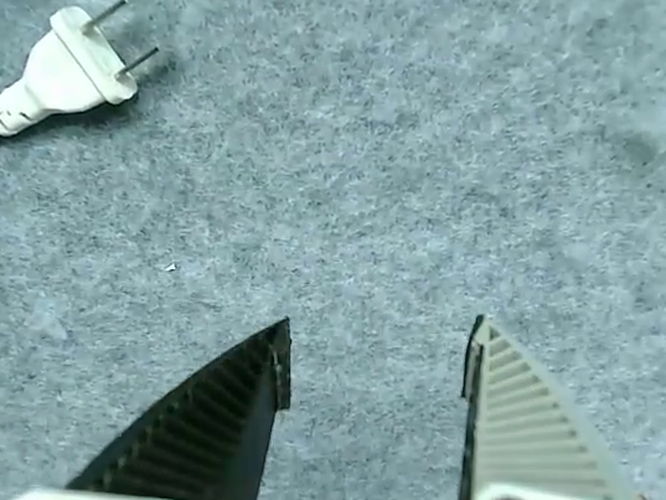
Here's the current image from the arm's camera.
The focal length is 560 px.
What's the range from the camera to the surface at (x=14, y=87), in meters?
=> 0.142 m.
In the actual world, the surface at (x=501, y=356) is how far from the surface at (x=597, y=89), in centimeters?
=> Best guess: 8.1 cm.
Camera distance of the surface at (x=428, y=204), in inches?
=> The camera is 6.4 in from the surface at (x=428, y=204).
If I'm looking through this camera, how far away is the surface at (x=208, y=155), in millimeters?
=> The camera is 156 mm from the surface at (x=208, y=155).
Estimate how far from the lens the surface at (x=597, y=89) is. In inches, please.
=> Roughly 5.9 in from the viewpoint.
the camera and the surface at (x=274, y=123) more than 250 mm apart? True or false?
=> false
